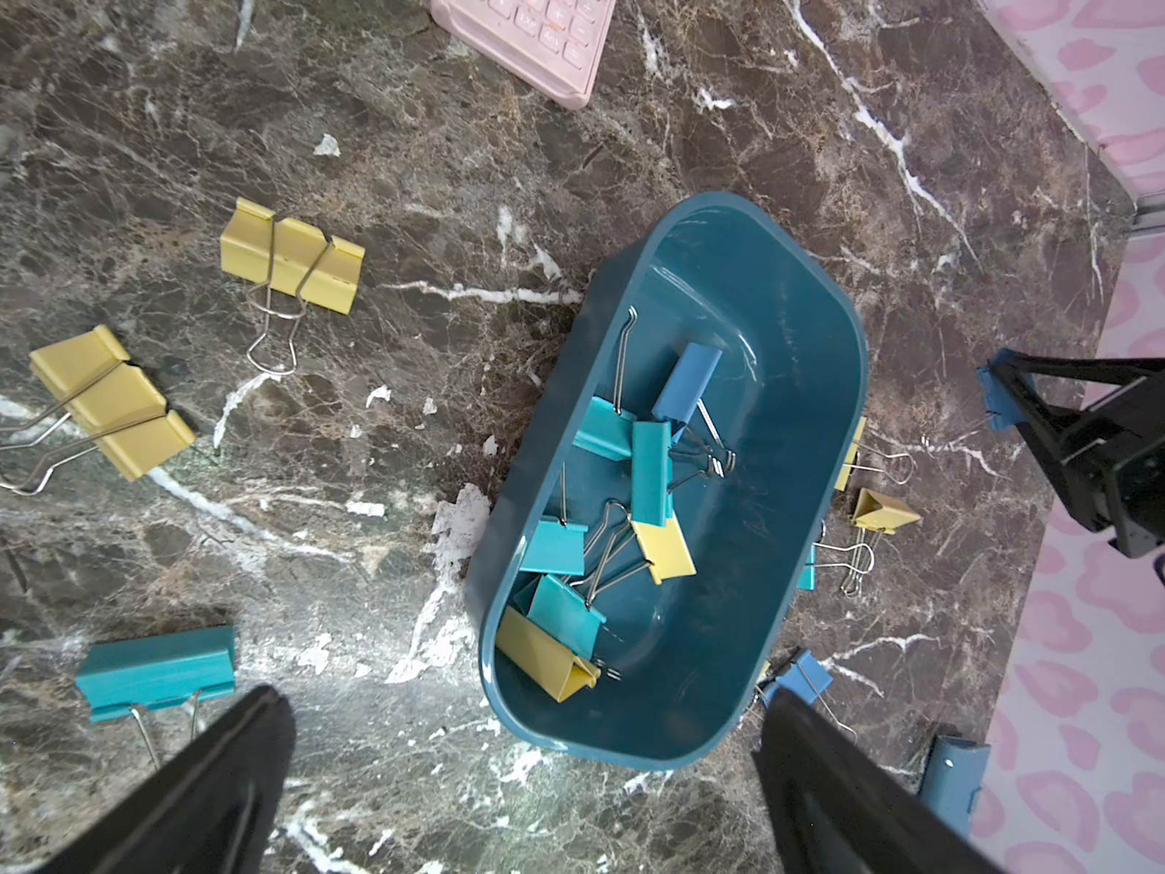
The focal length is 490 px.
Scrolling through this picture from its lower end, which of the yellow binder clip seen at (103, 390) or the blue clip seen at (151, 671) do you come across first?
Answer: the blue clip
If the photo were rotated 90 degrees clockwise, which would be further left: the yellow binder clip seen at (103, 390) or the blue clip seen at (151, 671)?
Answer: the blue clip
